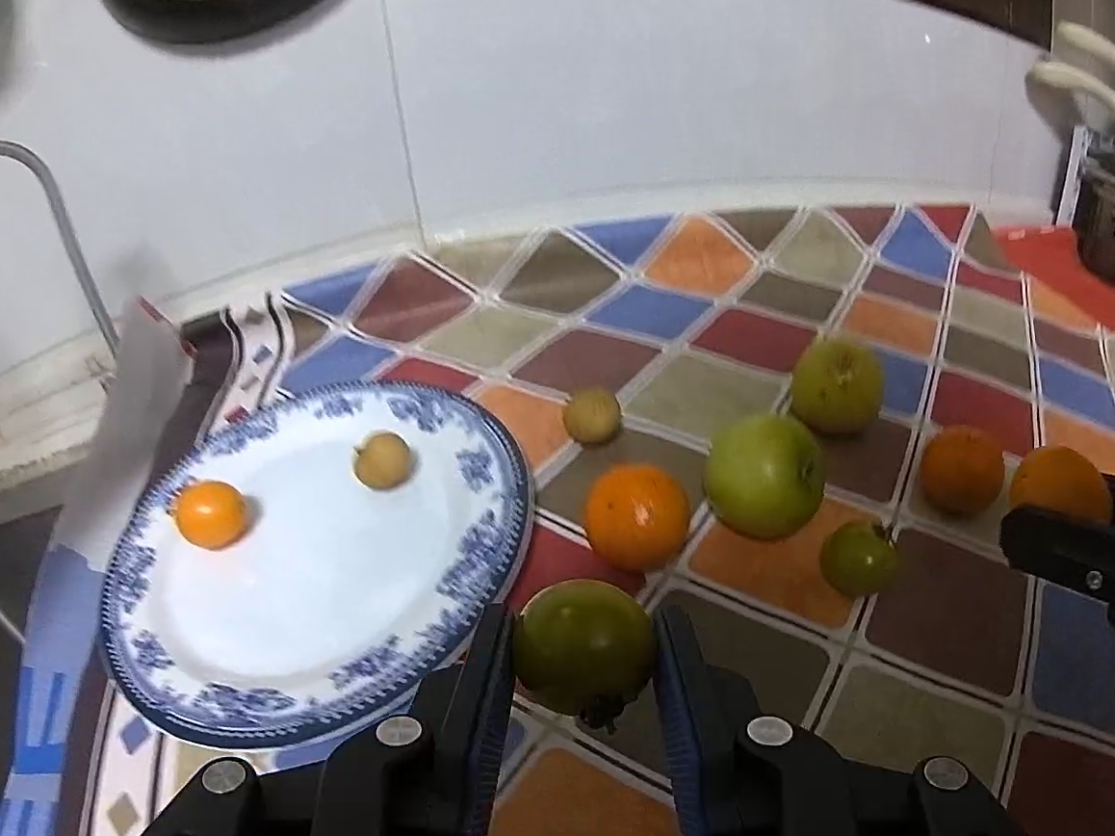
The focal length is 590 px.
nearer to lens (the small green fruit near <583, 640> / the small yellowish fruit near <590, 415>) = small green fruit
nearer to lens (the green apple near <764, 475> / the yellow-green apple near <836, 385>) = green apple
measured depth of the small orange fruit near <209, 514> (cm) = 23
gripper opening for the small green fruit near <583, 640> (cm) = 3
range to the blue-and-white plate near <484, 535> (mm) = 235
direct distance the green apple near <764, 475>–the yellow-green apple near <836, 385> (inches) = 3
